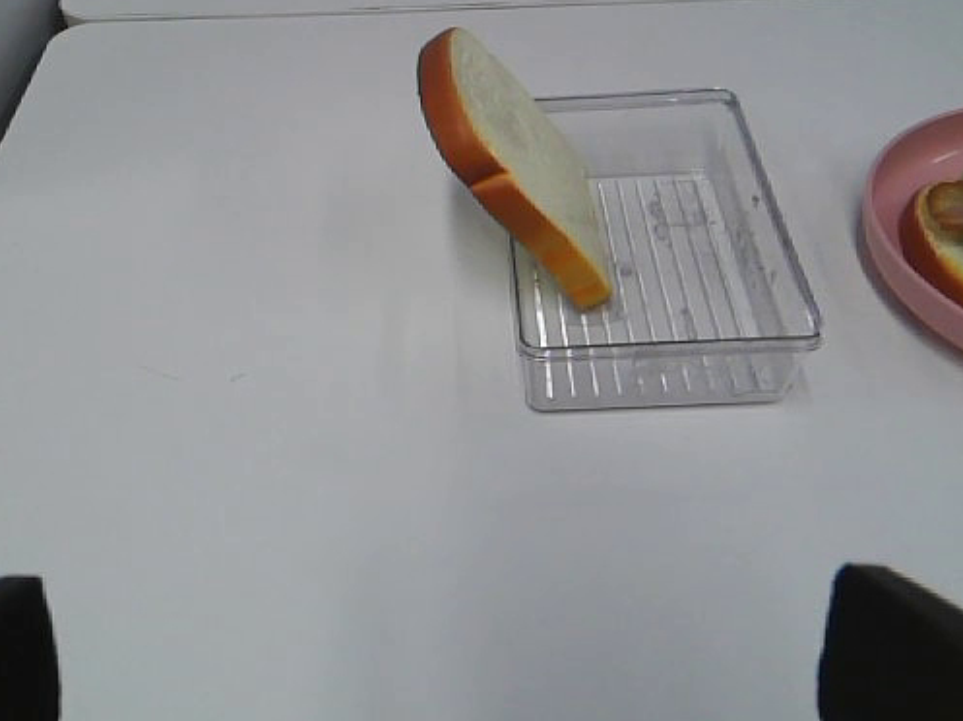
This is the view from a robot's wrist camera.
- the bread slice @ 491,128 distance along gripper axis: 35cm.
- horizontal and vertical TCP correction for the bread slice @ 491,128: Right: 3cm; up: 3cm.
